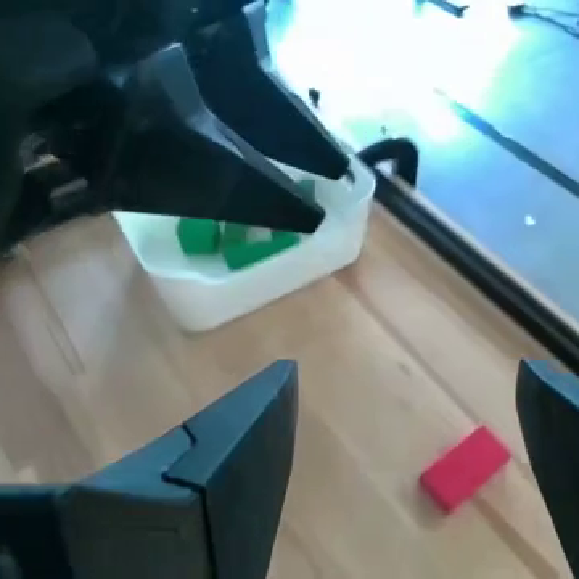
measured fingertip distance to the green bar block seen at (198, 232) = 0.393m
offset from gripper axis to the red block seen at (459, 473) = 0.053m right, 0.184m down
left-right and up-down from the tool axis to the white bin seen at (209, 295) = 0.130m left, 0.088m down
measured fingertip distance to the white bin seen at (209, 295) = 0.319m
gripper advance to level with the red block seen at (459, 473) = 0.191m
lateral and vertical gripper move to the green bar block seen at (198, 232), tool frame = 0.159m left, 0.058m down
